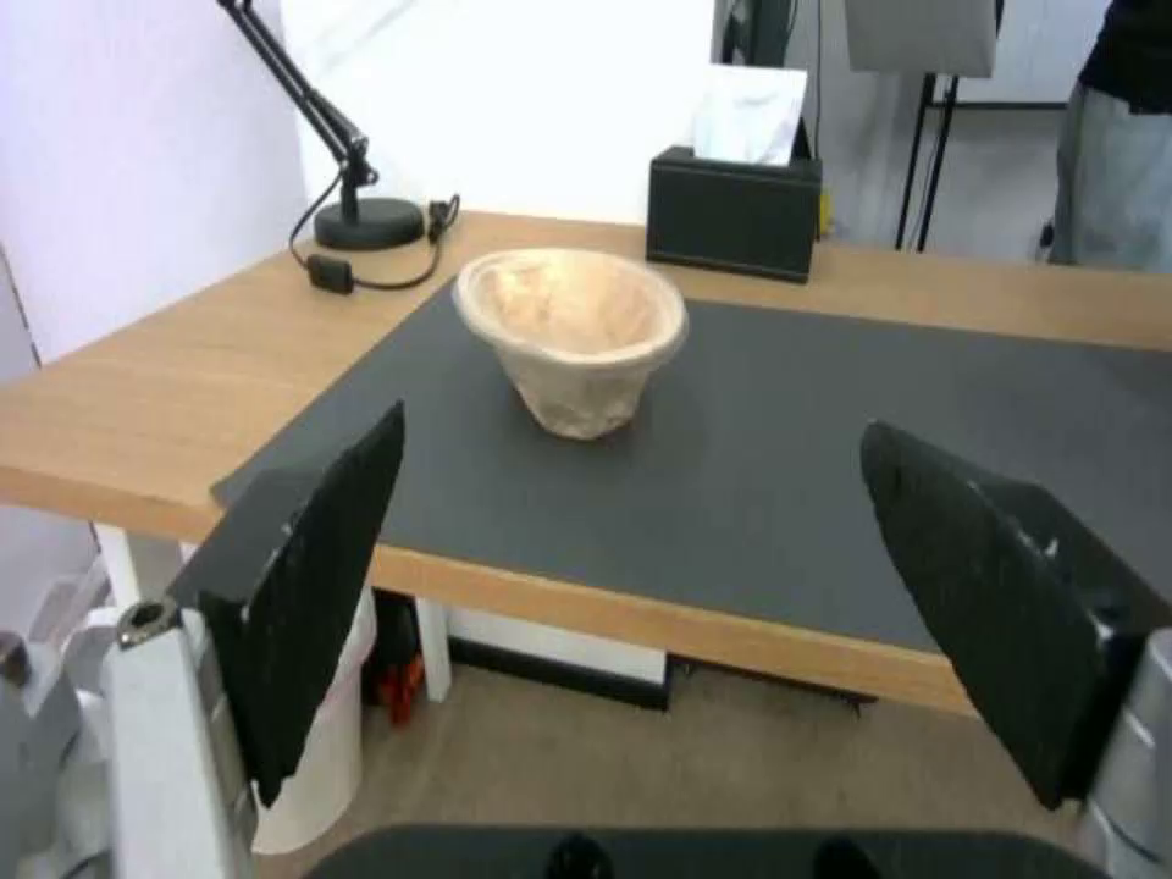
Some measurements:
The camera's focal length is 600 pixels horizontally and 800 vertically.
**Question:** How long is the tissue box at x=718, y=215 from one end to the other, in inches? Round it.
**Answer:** 8 in.

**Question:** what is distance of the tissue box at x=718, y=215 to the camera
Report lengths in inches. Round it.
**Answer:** 28 in.

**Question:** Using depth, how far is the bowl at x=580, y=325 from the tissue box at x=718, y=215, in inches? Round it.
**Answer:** 11 in.

